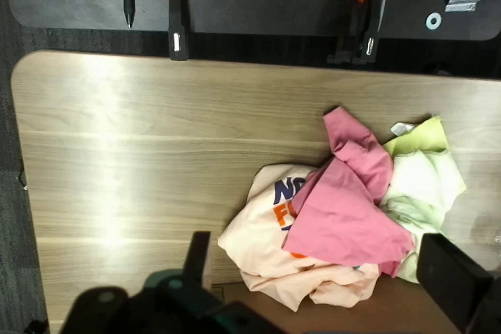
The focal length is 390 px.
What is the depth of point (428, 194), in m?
0.60
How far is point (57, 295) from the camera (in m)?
0.65
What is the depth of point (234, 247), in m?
0.60
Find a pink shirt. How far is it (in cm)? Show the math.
Location: (343, 233)
Edges: (341, 263), (376, 139)
Apparent size = √((376 - 341)² + (263 - 139)²) = 129 px
Physical size ≈ 19.4 cm
Distance from the camera = focal length · physical size / apparent size = 390 · 19.4 / 129 = 58.7 cm
